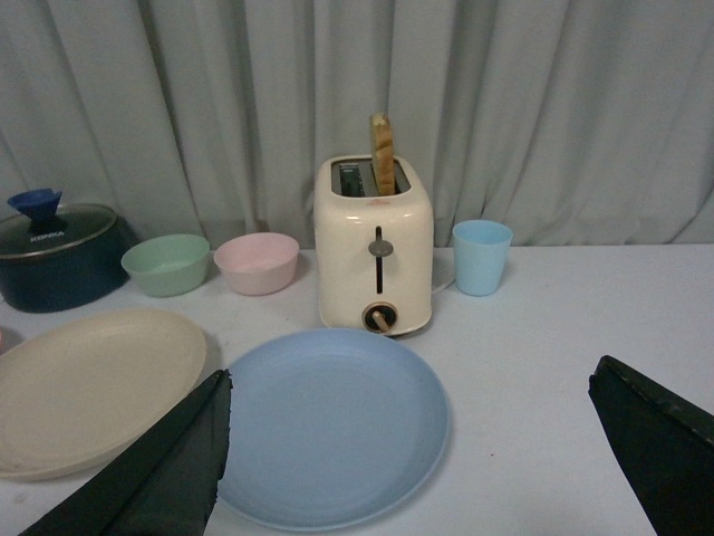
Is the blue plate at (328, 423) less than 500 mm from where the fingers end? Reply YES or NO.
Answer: YES
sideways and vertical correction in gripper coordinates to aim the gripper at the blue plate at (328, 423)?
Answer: left: 36 mm; down: 259 mm
